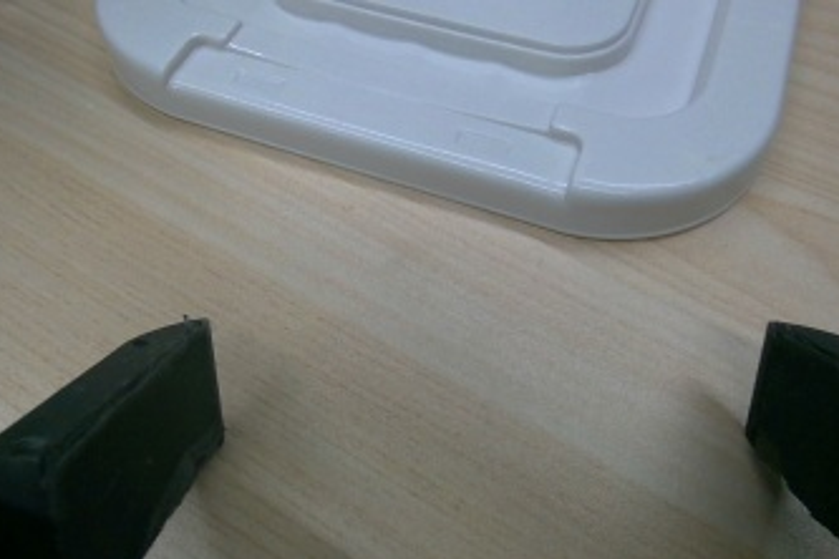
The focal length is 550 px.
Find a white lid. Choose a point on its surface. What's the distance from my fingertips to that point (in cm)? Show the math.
Where the fingertips would meet: at (478, 333), depth ≈ 11.2 cm
White lid: at (457, 86), depth ≈ 12.7 cm
Forward = object depth - fingertip depth = 12.7 - 11.2 = 1.5 cm
Right of the fingertips ≈ -0.4 cm
Down from the fingertips ≈ -5.6 cm
Total distance = √(forward² + right² + down²) = √(1.5² + (-0.4)² + (-5.6)²) = 5.8 cm
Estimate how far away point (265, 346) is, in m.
0.104
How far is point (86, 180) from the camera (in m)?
0.123
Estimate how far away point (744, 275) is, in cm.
11.1
